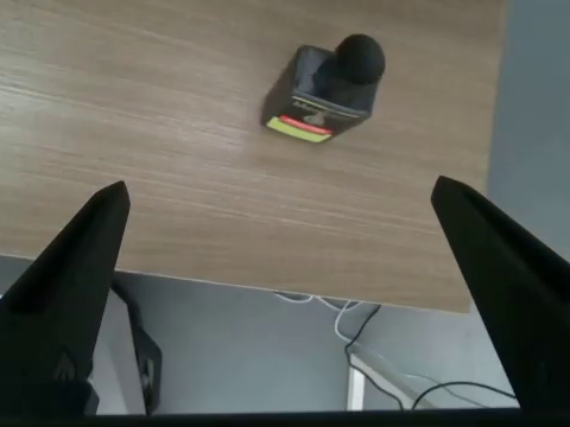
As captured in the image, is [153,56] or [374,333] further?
[374,333]

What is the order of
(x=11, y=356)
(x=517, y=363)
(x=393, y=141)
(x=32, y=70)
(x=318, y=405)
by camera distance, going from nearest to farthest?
(x=11, y=356) → (x=517, y=363) → (x=32, y=70) → (x=393, y=141) → (x=318, y=405)

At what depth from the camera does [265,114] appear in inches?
13.43

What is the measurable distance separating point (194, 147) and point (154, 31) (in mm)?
106

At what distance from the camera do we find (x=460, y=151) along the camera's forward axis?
0.409 m

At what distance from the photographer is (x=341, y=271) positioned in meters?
0.369

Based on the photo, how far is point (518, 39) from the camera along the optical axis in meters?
1.270

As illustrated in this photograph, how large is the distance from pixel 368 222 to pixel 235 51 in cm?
20.0

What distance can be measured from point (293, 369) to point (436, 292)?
0.790m

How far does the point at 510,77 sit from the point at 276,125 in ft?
3.953

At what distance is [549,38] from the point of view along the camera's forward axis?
1.306 metres

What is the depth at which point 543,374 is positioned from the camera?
0.269 ft

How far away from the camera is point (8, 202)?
284 mm

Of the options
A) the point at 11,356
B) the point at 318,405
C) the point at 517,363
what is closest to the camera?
the point at 11,356

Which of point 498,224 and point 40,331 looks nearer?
point 40,331

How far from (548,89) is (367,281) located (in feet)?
4.144

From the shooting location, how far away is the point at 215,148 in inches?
13.20

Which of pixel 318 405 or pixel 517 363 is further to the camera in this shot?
pixel 318 405

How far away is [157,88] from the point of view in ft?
1.058

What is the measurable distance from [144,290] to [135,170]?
30.95 inches

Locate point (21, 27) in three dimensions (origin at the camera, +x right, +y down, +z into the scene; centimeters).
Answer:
(-21.4, -15.2, 29.3)

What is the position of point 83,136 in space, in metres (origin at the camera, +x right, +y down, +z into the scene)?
(-0.165, -0.063, 0.303)

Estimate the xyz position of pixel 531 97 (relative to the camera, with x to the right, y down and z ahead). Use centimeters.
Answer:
(76.1, -36.0, 126.9)
